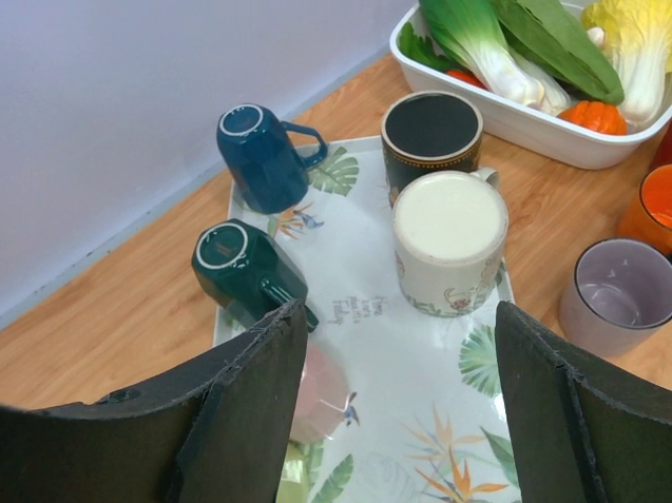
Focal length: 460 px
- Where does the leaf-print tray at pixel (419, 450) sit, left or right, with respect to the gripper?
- Relative to the end effector, the leaf-print tray falls on the right.
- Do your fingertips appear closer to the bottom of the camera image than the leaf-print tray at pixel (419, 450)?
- No.
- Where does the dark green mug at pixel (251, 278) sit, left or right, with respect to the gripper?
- Relative to the end effector, the dark green mug at pixel (251, 278) falls on the left.
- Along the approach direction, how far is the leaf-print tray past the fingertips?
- The forward offset of the leaf-print tray from the gripper's fingertips along the gripper's pointing direction is 4.2 centimeters.
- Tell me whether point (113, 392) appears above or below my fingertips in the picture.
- In the picture, point (113, 392) is below the fingertips.
